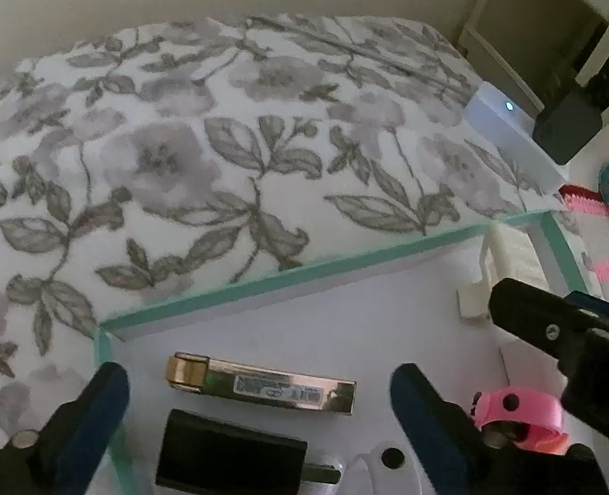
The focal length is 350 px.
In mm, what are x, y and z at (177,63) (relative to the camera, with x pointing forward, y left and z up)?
(254, 101, 158)

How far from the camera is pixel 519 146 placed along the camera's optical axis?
0.265 metres

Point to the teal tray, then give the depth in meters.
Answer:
(201, 298), 0.145 meters

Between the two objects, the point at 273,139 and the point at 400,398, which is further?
the point at 273,139

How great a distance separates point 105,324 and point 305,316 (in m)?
0.096

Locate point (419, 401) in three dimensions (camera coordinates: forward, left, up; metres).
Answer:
(0.090, -0.034, -0.043)

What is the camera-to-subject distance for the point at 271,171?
215 millimetres

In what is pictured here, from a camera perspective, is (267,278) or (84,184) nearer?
(267,278)

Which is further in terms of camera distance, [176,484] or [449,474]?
[176,484]

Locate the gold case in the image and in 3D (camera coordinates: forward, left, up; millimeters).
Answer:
(261, 383), at (137, 17, -56)

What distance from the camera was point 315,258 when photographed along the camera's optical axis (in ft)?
0.638

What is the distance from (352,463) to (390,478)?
3.3 cm

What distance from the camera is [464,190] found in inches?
9.55

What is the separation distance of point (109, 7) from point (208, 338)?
1.198 ft

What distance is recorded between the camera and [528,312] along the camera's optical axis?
0.105 meters

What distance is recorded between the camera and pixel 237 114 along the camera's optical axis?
0.769 ft

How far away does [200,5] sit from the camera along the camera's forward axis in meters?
0.316

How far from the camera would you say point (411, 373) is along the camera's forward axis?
102mm

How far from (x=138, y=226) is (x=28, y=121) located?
0.519ft
